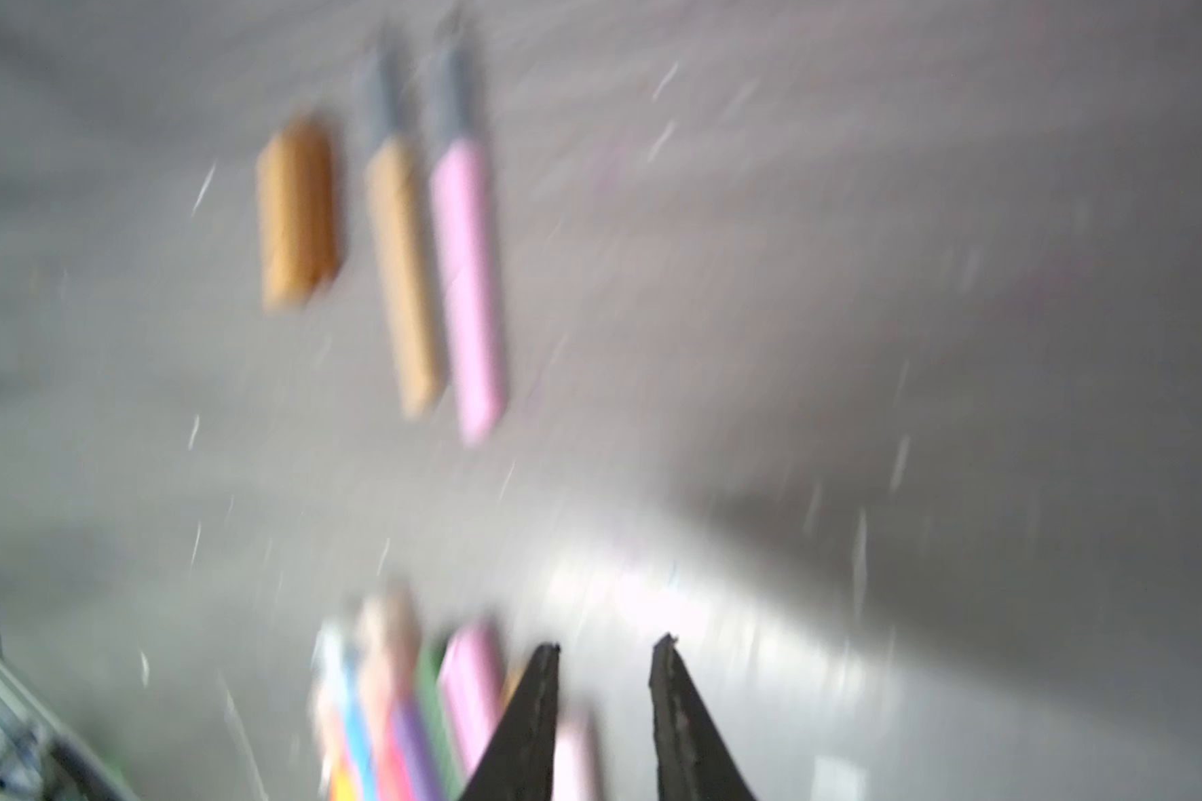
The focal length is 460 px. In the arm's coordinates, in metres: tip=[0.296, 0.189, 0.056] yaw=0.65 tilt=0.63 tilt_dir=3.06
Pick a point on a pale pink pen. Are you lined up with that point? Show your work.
Pale pink pen: pixel (457, 183)
Going straight down, the gripper lands at: (677, 581)
Error right in the picture ~ -0.073 m
Error up in the picture ~ 0.116 m
Picture right, in the arm's axes = (cos(yaw), sin(yaw)) = (cos(0.65), sin(0.65)) = (0.796, 0.605)
Picture up, in the arm's axes = (-sin(yaw), cos(yaw)) = (-0.605, 0.796)
Move = error right * picture right + error up * picture up = -0.073 * (0.796, 0.605) + 0.116 * (-0.605, 0.796) = (-0.128, 0.048) m
New position = tip + move = (0.296, 0.189) + (-0.128, 0.048) = (0.168, 0.237) m
Length of the move = sqrt((-0.128)**2 + 0.048**2) = 0.137 m
Lined up (within 0.02 m)? 0.137 >= 0.02, so no
